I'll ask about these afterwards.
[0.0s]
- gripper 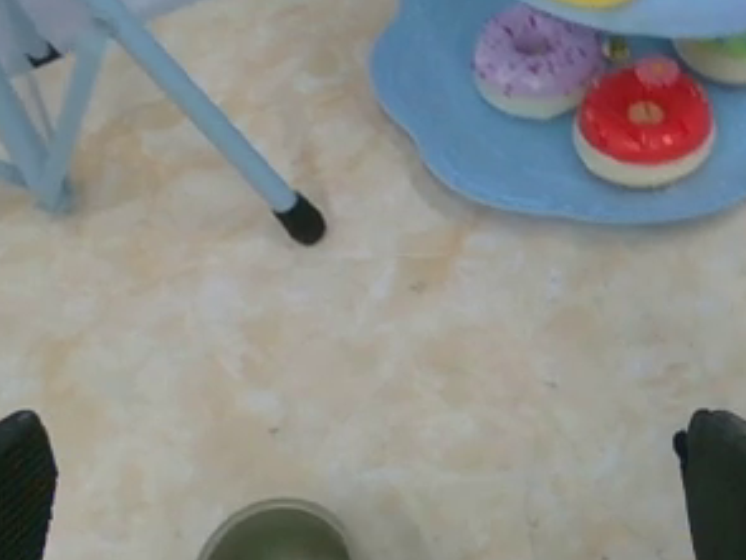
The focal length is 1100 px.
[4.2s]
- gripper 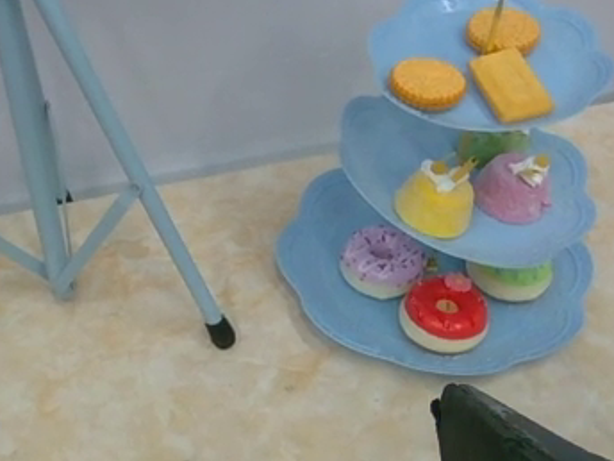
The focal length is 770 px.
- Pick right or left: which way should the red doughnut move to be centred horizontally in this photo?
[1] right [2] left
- [2] left
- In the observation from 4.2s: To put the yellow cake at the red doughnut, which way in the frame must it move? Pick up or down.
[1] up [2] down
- [2] down
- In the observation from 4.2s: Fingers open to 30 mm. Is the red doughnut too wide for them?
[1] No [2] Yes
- [2] Yes
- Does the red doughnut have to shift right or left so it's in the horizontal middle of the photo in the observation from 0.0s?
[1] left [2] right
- [1] left
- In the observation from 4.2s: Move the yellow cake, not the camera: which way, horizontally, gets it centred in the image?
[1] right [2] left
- [2] left
